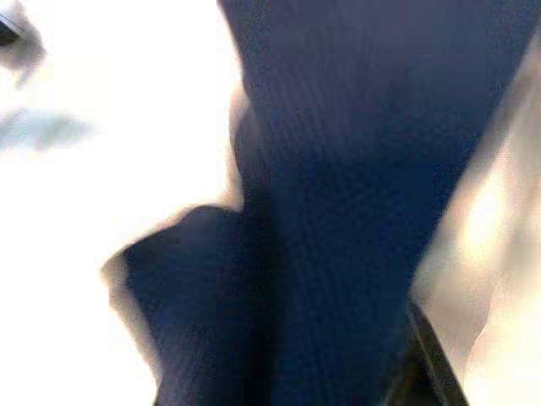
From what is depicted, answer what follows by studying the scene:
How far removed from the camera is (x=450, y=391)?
65 mm

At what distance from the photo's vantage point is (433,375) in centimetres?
6.4
